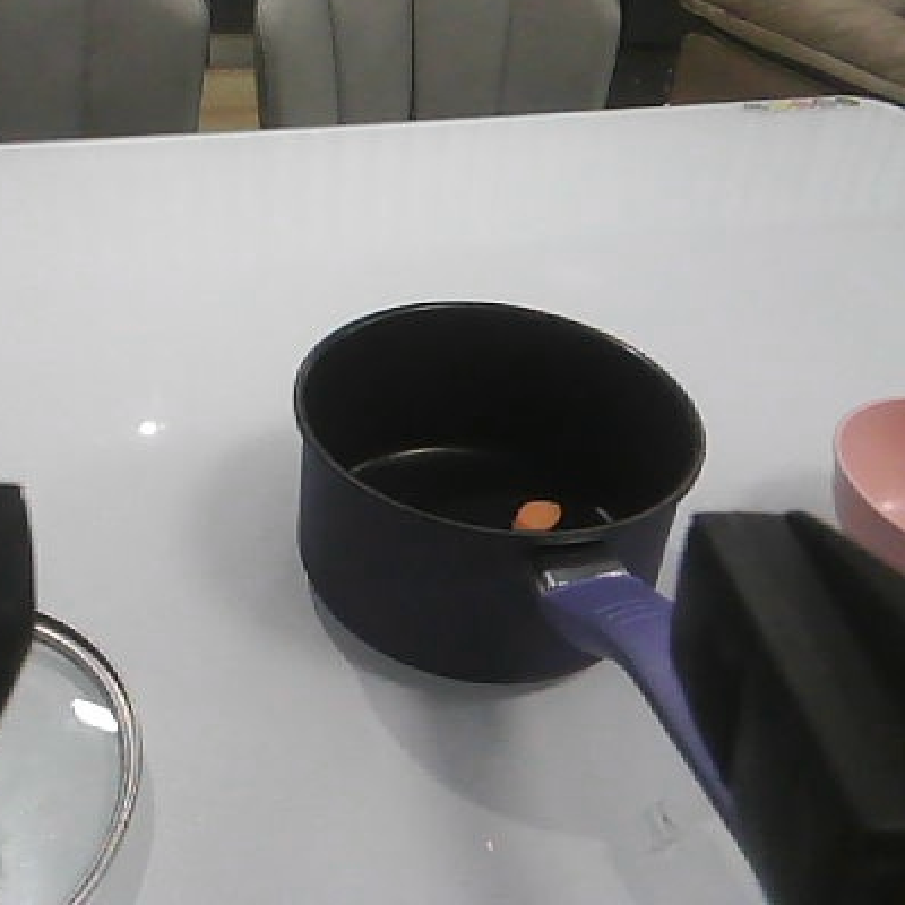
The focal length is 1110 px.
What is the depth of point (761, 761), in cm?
8.7
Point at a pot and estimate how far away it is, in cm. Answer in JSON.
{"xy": [498, 480], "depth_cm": 55.2}
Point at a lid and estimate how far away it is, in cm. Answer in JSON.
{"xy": [73, 761], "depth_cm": 40.5}
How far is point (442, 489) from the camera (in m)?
0.54
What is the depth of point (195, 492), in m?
0.53
